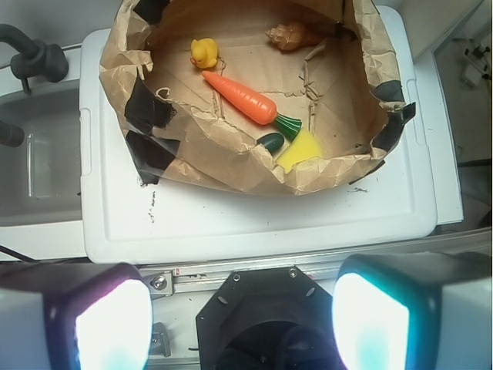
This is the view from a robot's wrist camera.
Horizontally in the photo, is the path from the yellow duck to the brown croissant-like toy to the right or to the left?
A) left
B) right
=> B) right
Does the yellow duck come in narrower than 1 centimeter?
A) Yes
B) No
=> B) No
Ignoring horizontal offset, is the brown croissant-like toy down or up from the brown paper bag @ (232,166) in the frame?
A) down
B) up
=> B) up
